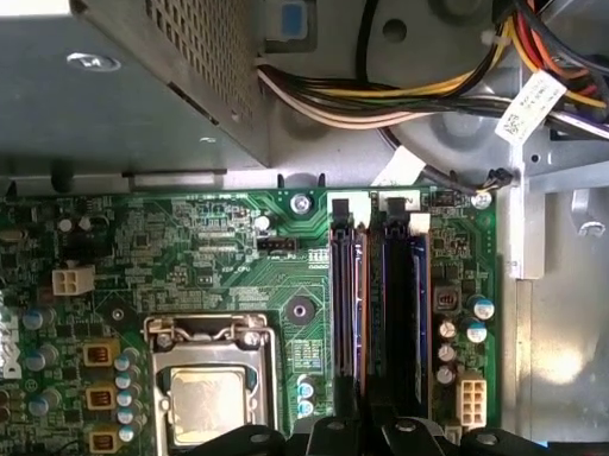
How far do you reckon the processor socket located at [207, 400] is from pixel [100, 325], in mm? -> 54 millimetres
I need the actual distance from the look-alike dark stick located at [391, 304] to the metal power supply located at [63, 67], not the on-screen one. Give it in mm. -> 135 millimetres
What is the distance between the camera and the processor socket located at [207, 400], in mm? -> 189 millimetres
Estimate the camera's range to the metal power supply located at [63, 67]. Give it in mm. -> 64 millimetres
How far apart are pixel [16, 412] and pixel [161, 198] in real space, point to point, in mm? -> 111 millimetres
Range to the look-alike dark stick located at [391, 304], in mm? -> 172 millimetres
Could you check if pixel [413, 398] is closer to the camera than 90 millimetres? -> No
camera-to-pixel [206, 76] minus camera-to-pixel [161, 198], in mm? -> -95 millimetres
